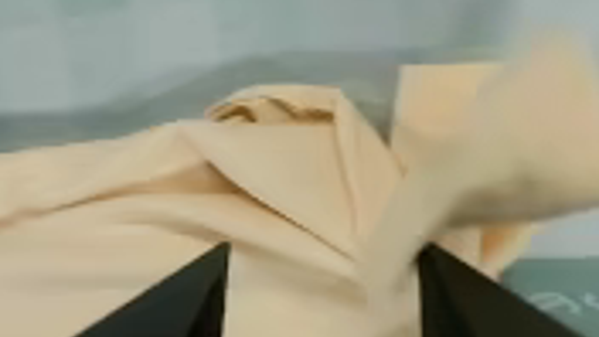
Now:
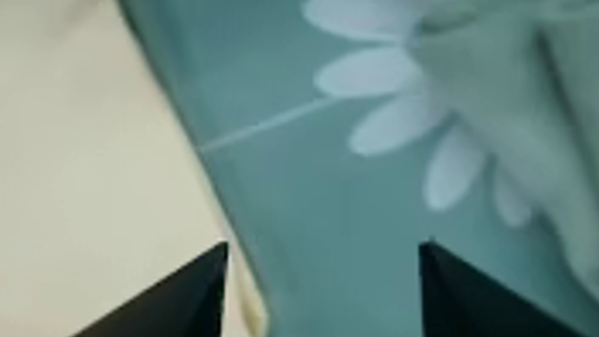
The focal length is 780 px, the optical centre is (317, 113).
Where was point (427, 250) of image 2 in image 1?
on the gripper
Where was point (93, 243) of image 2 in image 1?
out of view
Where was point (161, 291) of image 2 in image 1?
on the gripper
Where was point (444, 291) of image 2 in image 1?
on the gripper
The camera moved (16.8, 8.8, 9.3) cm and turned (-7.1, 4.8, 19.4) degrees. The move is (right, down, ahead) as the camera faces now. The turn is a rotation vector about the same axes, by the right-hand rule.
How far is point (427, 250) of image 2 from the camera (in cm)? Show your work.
Same point in image 1: it moves with the camera, so can't triangulate
Estimated depth ≈ 19.1 cm
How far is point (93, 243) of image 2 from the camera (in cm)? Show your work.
Same point in image 1: out of view, so can't triangulate
Estimated depth ≈ 28.5 cm
